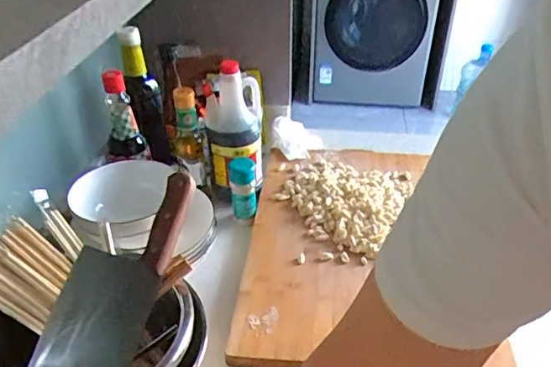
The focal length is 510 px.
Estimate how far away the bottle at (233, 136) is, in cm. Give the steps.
Opposite edges: (226, 59), (226, 197)
True size ≈ 21.6 cm
Apparent size = 197 − 59 = 138 px
Distance from the camera = focal length × true size / apparent size = 510 × 21.6 / 138 = 79.8 cm
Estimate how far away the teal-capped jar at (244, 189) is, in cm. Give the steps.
Opposite edges: (241, 157), (245, 221)
True size ≈ 10.0 cm
Apparent size = √((245 − 241)² + (221 − 157)²) = 64 px
Distance from the camera = focal length × true size / apparent size = 510 × 10.0 / 64 = 79.7 cm
